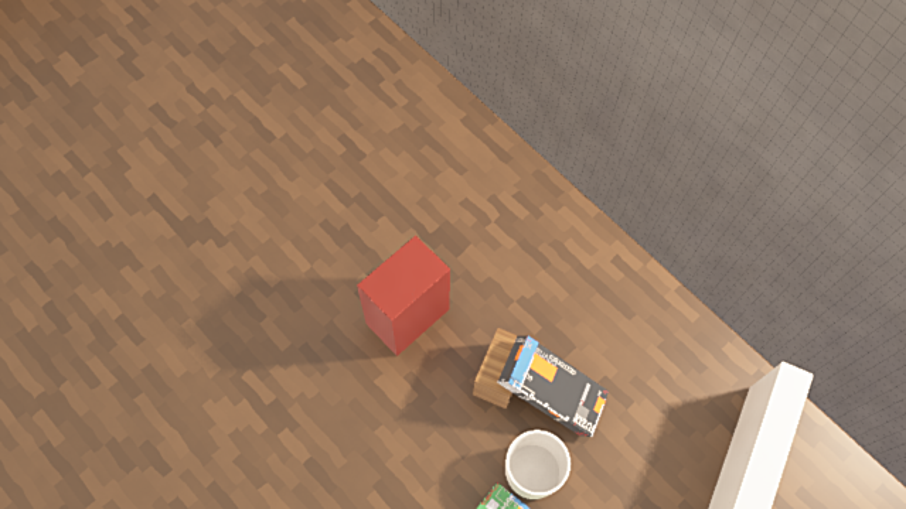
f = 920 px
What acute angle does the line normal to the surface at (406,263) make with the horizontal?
90 deg

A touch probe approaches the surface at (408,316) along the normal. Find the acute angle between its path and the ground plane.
1 deg

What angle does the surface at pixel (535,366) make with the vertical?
55 deg

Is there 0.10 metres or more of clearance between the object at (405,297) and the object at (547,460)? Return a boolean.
true

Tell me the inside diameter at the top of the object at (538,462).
0.06 metres

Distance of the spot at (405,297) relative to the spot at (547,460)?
0.24 metres

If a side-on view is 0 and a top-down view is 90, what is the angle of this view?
68 deg

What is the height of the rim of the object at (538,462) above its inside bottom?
0.05 metres

